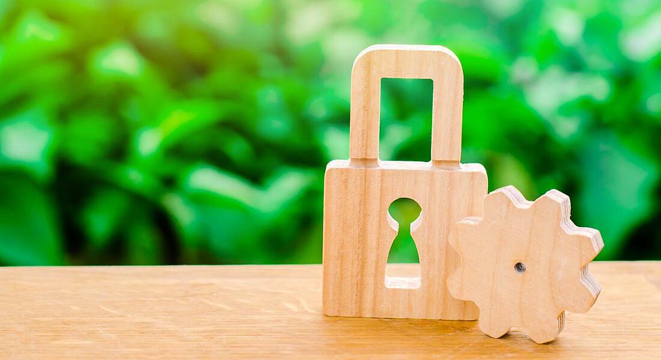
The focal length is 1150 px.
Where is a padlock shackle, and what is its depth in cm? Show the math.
Position in the image: (405, 69)
Edge pixels: (351, 102), (463, 91)
Size in pixels = √((463 − 351)² + (102 − 91)²) = 113 px
Real size ≈ 4.1 cm
Distance = focal length × real size / size in pixels = 1150 × 4.1 / 113 = 41.7 cm
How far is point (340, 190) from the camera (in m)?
0.43
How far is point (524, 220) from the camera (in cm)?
40.5
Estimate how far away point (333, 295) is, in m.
0.43
